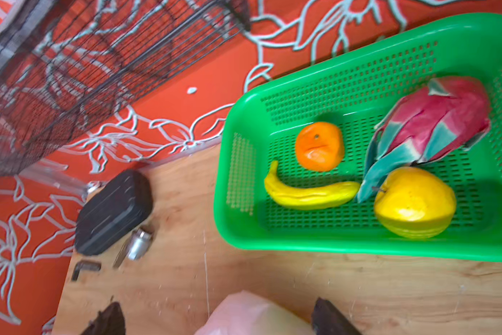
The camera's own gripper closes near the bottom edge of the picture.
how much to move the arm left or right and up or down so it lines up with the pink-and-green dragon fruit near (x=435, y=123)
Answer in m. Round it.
right 0.24 metres, then up 0.02 metres
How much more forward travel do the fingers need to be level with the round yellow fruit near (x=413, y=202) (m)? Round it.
0.17 metres
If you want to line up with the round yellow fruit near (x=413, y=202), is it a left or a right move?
right
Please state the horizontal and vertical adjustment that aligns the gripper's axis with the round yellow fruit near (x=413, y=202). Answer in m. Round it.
right 0.21 metres, then down 0.05 metres
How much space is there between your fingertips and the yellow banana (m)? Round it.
0.31 metres
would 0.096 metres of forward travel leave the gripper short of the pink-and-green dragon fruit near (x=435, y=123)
yes
